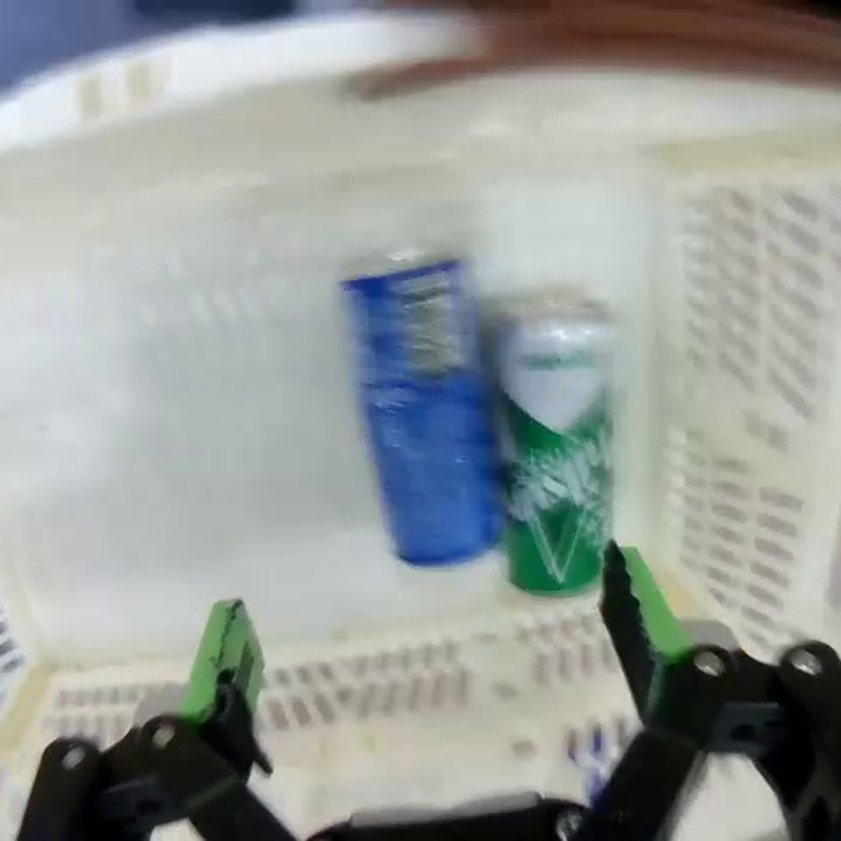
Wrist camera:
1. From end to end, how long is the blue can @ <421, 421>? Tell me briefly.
The span of the blue can @ <421, 421> along its longest direction is 5in.
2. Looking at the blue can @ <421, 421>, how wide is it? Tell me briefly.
The blue can @ <421, 421> has a width of 2in.
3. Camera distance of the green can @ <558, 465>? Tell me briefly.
From the lens, the green can @ <558, 465> is about 10in away.
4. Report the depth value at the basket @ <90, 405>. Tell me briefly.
Measured from the camera, the basket @ <90, 405> is 11in away.
